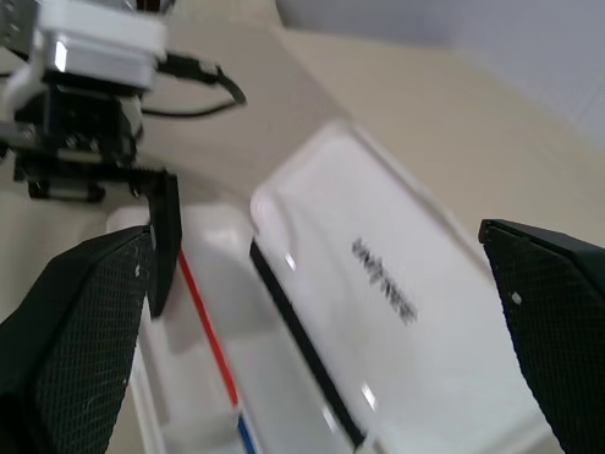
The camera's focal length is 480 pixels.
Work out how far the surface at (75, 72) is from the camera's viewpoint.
17.3 centimetres
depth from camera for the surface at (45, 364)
5.8 centimetres
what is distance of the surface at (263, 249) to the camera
28.9 centimetres
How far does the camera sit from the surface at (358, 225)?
26.2 centimetres
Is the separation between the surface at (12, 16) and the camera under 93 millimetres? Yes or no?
No
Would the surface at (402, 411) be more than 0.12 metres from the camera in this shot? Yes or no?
Yes
